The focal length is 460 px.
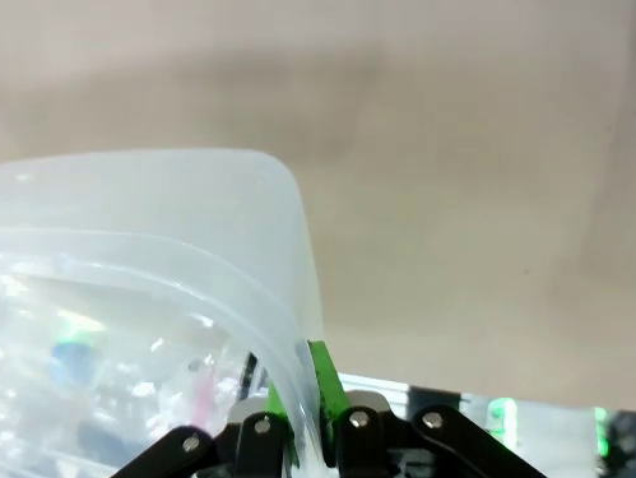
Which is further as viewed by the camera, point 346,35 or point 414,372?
point 414,372

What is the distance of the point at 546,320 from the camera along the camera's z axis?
0.355 m

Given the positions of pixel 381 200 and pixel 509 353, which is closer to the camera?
pixel 381 200

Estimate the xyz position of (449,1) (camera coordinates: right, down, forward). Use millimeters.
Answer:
(82, -147, 254)

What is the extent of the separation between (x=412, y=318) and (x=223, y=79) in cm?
24.4

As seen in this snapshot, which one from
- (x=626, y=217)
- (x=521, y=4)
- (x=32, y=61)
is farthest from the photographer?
(x=32, y=61)

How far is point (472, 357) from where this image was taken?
39.3 cm

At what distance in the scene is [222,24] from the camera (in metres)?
0.292

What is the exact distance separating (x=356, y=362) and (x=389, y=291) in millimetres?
92

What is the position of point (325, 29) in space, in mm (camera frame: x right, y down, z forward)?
(6, -136, 281)

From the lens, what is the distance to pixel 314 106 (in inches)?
12.20

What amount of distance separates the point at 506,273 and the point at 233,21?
0.274 m

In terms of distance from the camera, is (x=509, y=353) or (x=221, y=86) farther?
(x=509, y=353)

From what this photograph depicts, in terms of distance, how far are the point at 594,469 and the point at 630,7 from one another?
19.09 inches

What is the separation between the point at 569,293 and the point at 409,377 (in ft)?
0.556

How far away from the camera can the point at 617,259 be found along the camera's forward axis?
0.312 meters

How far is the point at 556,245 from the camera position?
32.0 cm

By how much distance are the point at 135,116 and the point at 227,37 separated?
104 mm

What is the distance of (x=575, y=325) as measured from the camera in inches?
13.82

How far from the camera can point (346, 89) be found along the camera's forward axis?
0.300m

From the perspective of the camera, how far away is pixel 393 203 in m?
0.335

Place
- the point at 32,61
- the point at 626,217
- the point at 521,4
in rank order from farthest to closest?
the point at 32,61
the point at 626,217
the point at 521,4

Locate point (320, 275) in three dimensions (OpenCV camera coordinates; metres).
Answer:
(0.002, 0.031, 0.384)
